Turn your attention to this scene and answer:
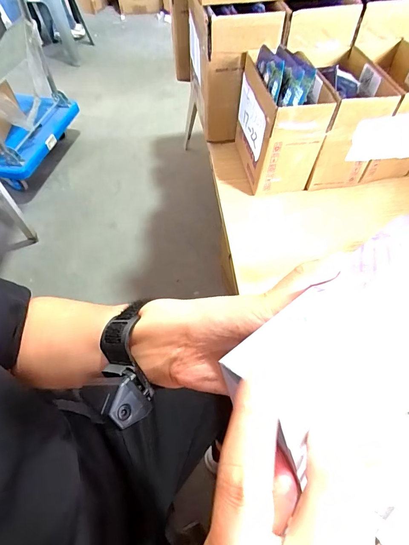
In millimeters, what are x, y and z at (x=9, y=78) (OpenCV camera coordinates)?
(-897, -895, 1517)

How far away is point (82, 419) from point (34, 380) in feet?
0.441

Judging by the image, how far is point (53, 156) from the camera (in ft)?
6.336

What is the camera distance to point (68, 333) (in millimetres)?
334

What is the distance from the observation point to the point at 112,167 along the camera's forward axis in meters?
1.856

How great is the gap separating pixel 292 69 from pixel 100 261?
3.959ft

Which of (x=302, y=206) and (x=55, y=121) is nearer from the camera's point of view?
(x=302, y=206)

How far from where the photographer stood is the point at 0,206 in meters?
1.539

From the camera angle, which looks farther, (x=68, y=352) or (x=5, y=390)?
(x=68, y=352)

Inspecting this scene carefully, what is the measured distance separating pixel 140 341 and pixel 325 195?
1.397ft

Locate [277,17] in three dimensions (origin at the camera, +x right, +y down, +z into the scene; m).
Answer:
(0.104, -0.362, 0.467)

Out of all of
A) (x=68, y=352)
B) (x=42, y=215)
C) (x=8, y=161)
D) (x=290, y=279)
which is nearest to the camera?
(x=290, y=279)

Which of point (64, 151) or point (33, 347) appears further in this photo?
point (64, 151)

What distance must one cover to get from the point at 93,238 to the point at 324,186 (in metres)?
1.158

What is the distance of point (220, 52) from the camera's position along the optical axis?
0.499 m

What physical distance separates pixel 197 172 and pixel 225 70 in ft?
4.050

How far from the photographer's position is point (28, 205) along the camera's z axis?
1589 millimetres

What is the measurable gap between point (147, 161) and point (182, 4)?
1.224m

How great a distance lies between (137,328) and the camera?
268 millimetres

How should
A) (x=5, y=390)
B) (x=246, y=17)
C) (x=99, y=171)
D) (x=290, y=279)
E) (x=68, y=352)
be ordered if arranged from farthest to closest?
(x=99, y=171) > (x=246, y=17) > (x=68, y=352) > (x=5, y=390) > (x=290, y=279)

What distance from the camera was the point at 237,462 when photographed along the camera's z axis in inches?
4.91

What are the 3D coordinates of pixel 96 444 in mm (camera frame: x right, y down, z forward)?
(-150, 239, 457)

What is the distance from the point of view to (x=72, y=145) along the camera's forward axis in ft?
6.217
